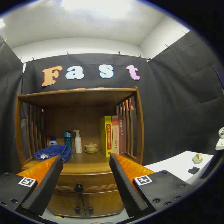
* **the dark round knob seen at column 79, row 187 camera range:** 29.7 centimetres
* **camera depth of the spot at column 146, row 141:** 122.2 centimetres
* **farther target (the saucer seen at column 91, row 152, the folded blue towel seen at column 53, row 151):** the saucer
